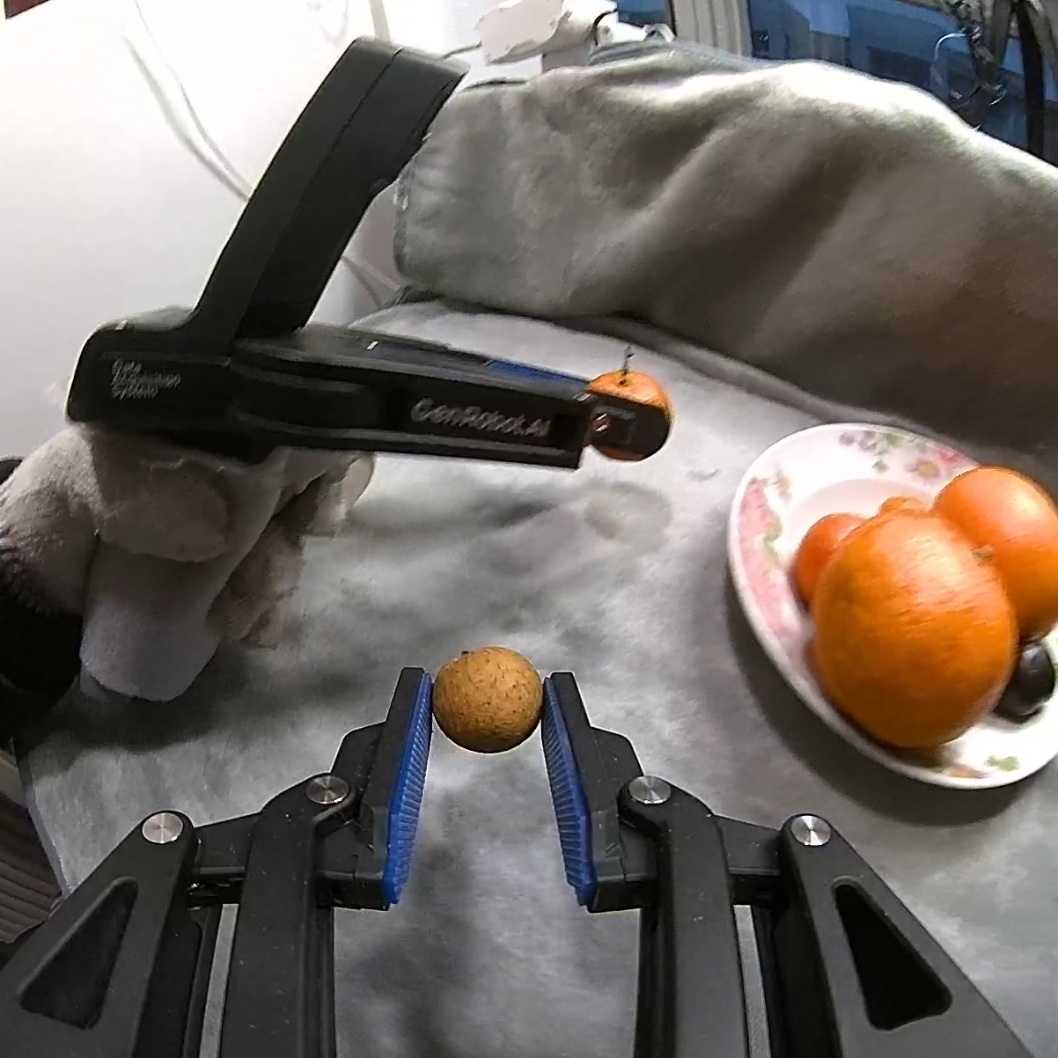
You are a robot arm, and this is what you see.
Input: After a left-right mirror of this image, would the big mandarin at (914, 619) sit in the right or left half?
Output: Left.
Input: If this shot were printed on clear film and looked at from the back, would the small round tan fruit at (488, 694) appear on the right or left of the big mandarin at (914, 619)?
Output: Right.
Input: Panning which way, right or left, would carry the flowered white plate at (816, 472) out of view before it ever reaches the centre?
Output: Left.
